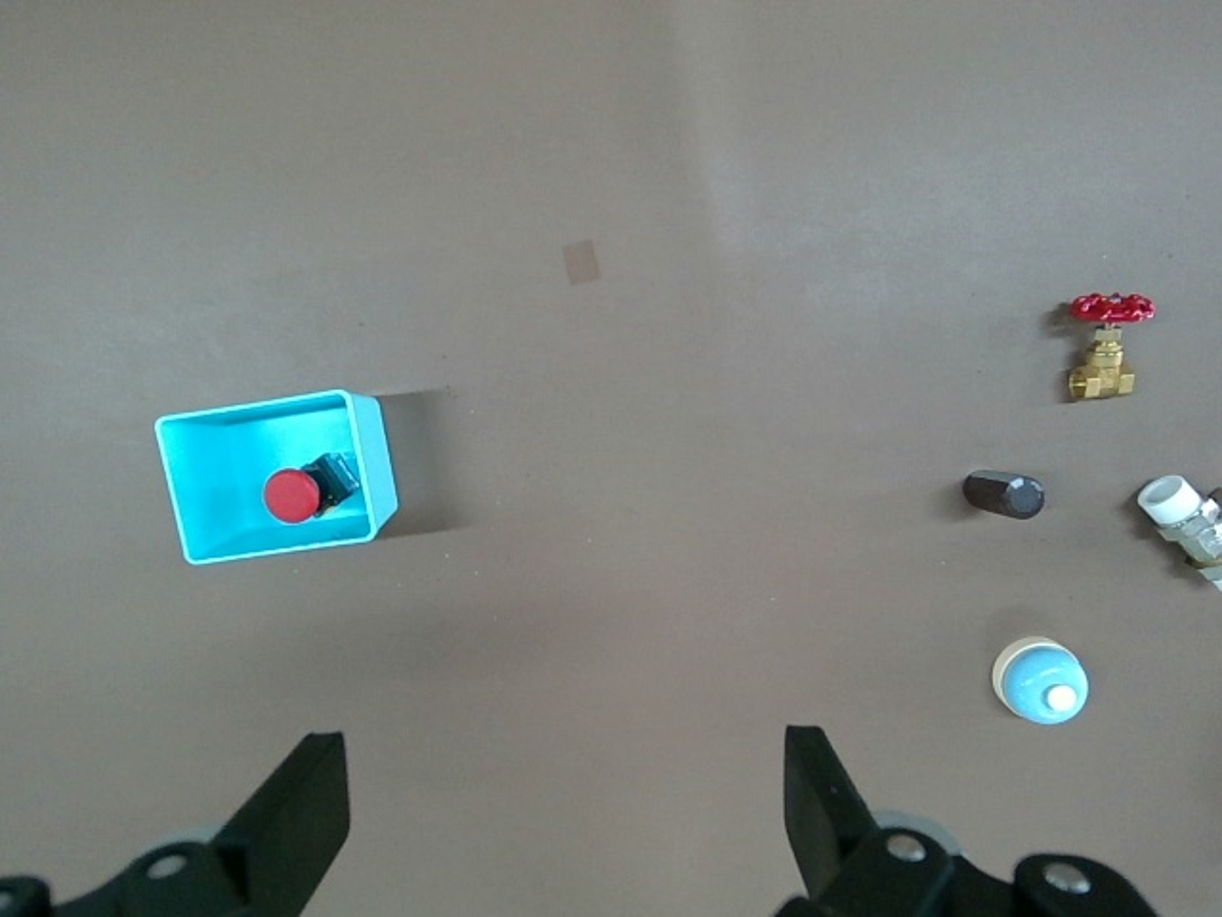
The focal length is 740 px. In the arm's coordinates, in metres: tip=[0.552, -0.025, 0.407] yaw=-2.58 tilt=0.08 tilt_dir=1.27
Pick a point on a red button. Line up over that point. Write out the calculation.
Red button: at (291, 491)
Where the gripper would land: (638, 469)
Offset right in the image ≈ -0.237 m
Offset up in the image ≈ 0.000 m
Image right, in the arm's axes = (cos(yaw), sin(yaw)) = (cos(-2.58), sin(-2.58)) = (-0.846, -0.533)
Image up, in the arm's axes = (-sin(yaw), cos(yaw)) = (0.533, -0.846)
Move = offset right × image right + offset up × image up = -0.237 × (-0.846, -0.533) + 0.000 × (0.533, -0.846) = (0.201, 0.126) m
Target = tip + move = (0.552, -0.025) + (0.201, 0.126) = (0.753, 0.101) m
Distance to move = √(0.201² + 0.126²) = 0.237 m
Lined up before moving (within 0.02 m)? 0.237 ≥ 0.02, so no
